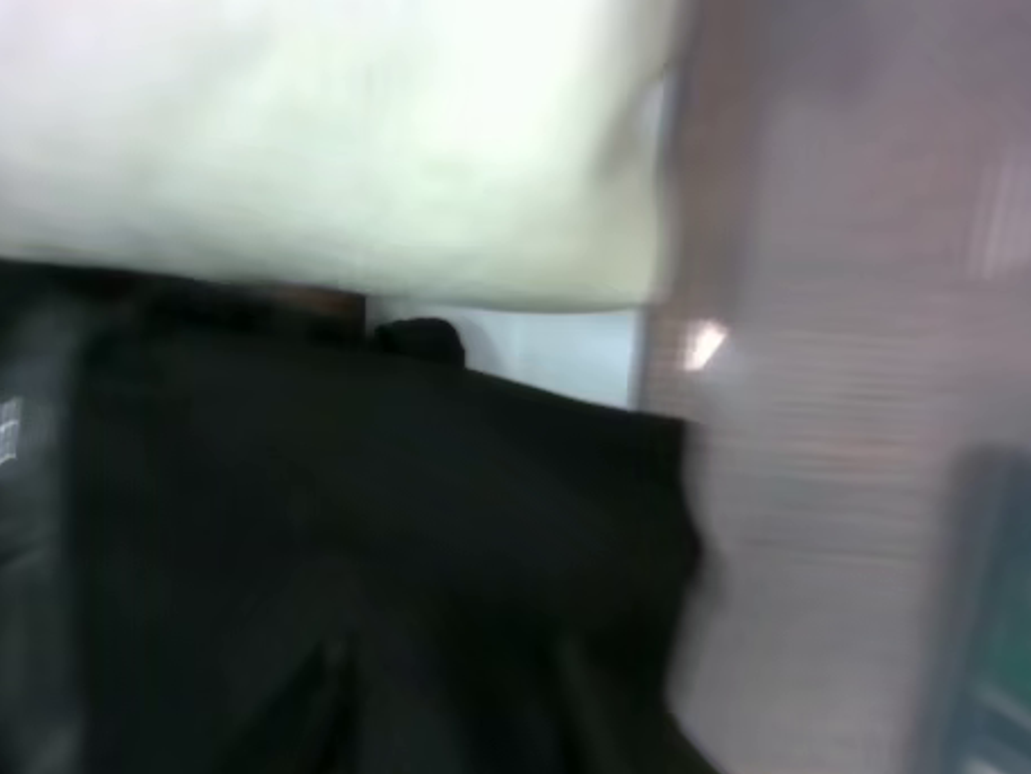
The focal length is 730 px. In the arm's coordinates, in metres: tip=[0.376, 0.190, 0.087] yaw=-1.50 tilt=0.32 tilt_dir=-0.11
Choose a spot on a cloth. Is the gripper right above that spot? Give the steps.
Cloth: pixel (384, 542)
Spot straight below the gripper: (466, 584)
Offset right in the picture ≈ -0.014 m
Offset up in the picture ≈ 0.007 m
Picture right, in the arm's axes = (cos(yaw), sin(yaw)) = (cos(-1.50), sin(-1.50)) = (0.071, -0.997)
Picture up, in the arm's axes = (-sin(yaw), cos(yaw)) = (0.997, 0.071)
Move = offset right × picture right + offset up × picture up = -0.014 × (0.071, -0.997) + 0.007 × (0.997, 0.071) = (0.006, 0.014) m
Target = tip + move = (0.376, 0.190) + (0.006, 0.014) = (0.382, 0.204) m
Length of the move = √(0.006² + 0.014²) = 0.015 m
Lined up (within 0.02 m)? 0.015 < 0.02, so yes
